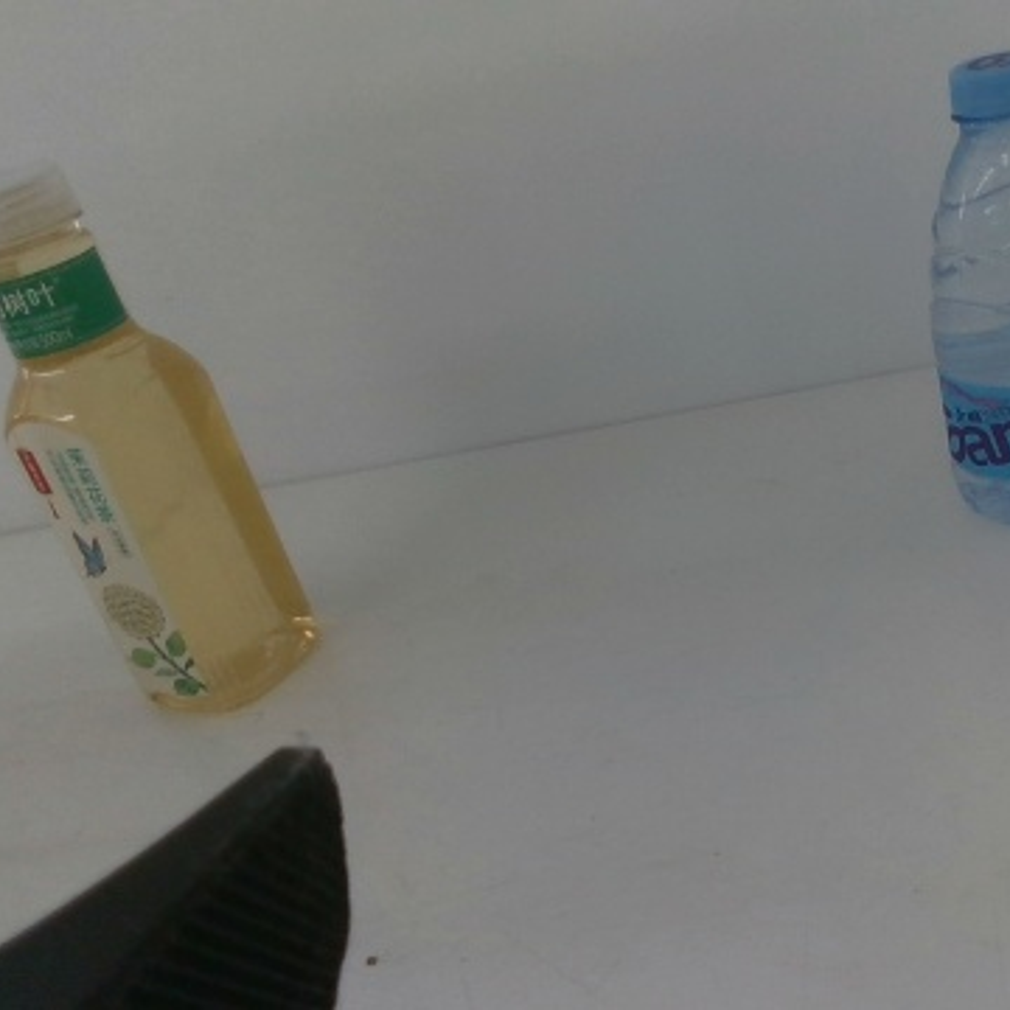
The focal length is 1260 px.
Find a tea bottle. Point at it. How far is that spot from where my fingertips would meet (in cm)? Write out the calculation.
Where the fingertips would meet: pixel (723, 854), depth ≈ 11.9 cm
Tea bottle: pixel (144, 481), depth ≈ 44.5 cm
Ahead = object depth - fingertip depth = 44.5 - 11.9 = 32.6 cm
Right of the fingertips ≈ -18.2 cm
Down from the fingertips ≈ -4.3 cm
Total distance = √(ahead² + right² + down²) = √(32.6² + (-18.2)² + (-4.3)²) = 37.6 cm
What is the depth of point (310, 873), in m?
0.11
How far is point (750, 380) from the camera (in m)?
0.62
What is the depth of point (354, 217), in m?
0.60
